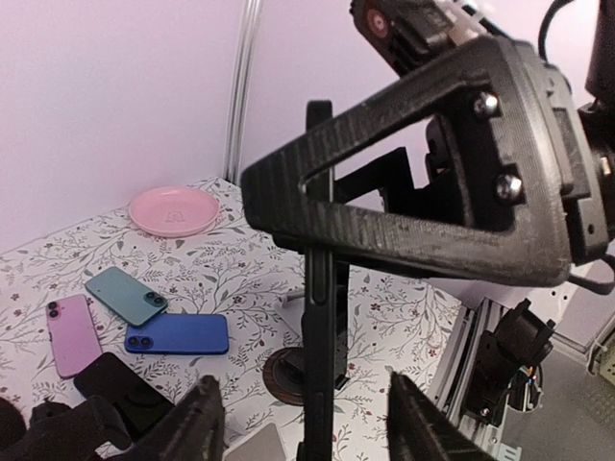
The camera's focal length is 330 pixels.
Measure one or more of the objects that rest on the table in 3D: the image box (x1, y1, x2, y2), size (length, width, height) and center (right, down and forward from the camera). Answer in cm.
- teal smartphone: [86, 267, 168, 327], [14.3, 6.2, 1.7], [-28.2, 10.1, 44.5] cm

